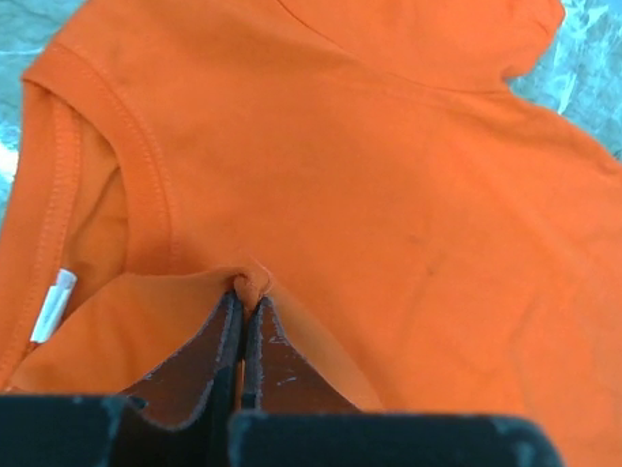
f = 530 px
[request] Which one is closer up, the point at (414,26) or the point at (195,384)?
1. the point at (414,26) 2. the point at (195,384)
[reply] 2
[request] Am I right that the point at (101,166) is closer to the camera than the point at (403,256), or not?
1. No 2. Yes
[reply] 2
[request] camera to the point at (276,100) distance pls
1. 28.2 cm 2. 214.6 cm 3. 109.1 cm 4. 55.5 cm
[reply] 1
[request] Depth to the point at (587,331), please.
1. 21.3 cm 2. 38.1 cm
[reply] 2
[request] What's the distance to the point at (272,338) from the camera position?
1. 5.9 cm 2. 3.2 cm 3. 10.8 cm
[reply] 3
